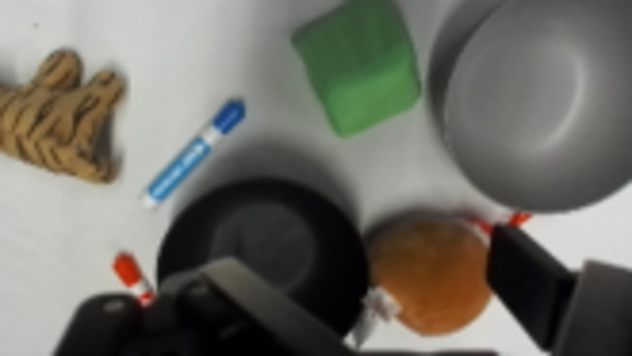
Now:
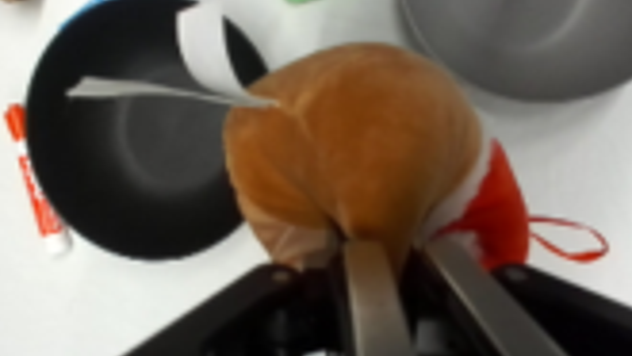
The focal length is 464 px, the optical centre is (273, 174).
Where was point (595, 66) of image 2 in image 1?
[594, 168]
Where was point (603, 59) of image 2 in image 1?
[599, 161]
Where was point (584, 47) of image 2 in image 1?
[582, 146]
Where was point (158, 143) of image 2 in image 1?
[247, 262]
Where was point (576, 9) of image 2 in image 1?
[571, 111]
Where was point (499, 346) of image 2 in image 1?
on the gripper
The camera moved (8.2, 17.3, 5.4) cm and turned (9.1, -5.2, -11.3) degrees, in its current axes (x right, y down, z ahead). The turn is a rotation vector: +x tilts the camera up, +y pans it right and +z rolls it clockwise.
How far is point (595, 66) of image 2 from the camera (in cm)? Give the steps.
Same point in image 1: (594, 168)
Lens distortion: small
Corrected for the turn = (594, 168) rotated by (-9.1, 5.2, 11.3) degrees = (656, 318)
Disparity in y = 318 − 66 = 252 px
Pixels from centre = 318 − 174 = 144 px
Depth = (focal length × move down − pixels from centre × move ahead) / disparity = (464 × 17.3 − 144 × 5.4) / 252 = (8027.2 − 777.6) / 252 = 7249.6 / 252 = 28.8 cm
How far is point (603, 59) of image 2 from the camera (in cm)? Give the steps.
Same point in image 1: (599, 161)
Lens distortion: small
Corrected for the turn = (599, 161) rotated by (-9.1, 5.2, 11.3) degrees = (662, 311)
Disparity in y = 311 − 59 = 252 px
Pixels from centre = 311 − 174 = 137 px
Depth = (focal length × move down − pixels from centre × move ahead) / disparity = (464 × 17.3 − 137 × 5.4) / 252 = (8027.2 − 739.8) / 252 = 7287.4 / 252 = 28.9 cm
